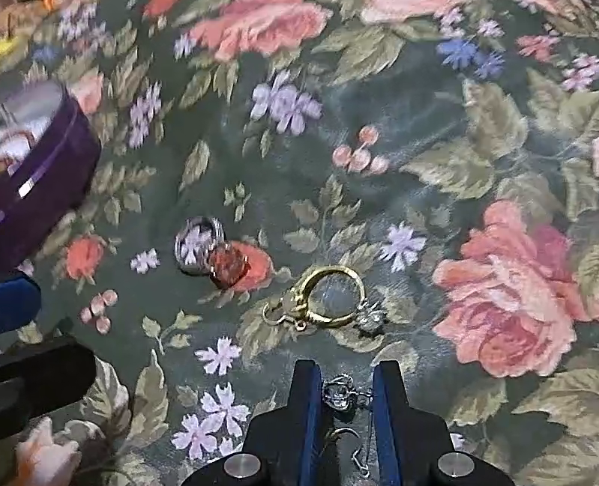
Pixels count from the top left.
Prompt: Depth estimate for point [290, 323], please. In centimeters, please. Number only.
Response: 14.0

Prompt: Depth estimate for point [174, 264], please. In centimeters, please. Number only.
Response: 16.0

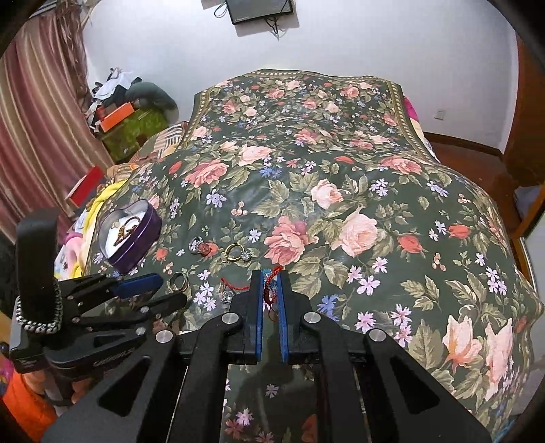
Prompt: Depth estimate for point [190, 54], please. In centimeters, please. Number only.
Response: 108.5

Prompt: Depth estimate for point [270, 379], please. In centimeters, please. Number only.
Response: 11.6

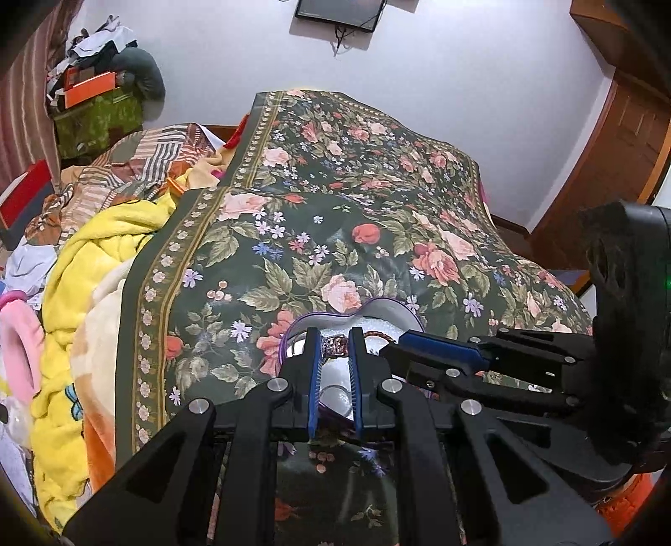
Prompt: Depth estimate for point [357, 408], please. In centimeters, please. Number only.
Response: 7.1

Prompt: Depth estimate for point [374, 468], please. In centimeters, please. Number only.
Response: 12.3

